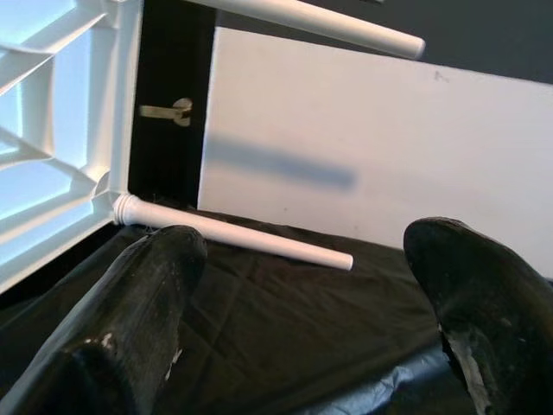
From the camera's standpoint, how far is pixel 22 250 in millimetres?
357

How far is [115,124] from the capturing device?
1.556 ft

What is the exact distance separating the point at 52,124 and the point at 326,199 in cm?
48.3

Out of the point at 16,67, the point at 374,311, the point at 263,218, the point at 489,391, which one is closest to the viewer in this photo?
the point at 489,391

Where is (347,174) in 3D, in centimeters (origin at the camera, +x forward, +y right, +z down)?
(68.8, 14.1, -5.7)

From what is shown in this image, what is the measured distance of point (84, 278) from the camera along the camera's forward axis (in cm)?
38.9

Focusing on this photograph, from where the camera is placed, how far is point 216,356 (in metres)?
0.330

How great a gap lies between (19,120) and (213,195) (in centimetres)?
43.8

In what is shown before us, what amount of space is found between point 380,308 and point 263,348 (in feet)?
0.605

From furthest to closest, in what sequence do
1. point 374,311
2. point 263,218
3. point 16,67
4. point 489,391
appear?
point 263,218 → point 374,311 → point 16,67 → point 489,391

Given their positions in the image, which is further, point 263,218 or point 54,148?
point 263,218

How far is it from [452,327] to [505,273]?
0.019 m

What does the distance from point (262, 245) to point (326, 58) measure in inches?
14.48

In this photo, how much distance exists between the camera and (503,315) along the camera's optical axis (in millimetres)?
64

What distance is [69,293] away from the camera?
1.188ft

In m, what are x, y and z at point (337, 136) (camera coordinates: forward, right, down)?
(0.675, 0.118, -0.130)

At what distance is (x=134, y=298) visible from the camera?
0.211ft

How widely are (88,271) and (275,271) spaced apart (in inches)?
9.30

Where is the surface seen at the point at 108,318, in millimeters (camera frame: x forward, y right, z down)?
(59, -29, 20)

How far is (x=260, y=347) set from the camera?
35.1 centimetres

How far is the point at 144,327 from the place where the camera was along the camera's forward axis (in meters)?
0.065

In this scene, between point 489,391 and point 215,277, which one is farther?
point 215,277
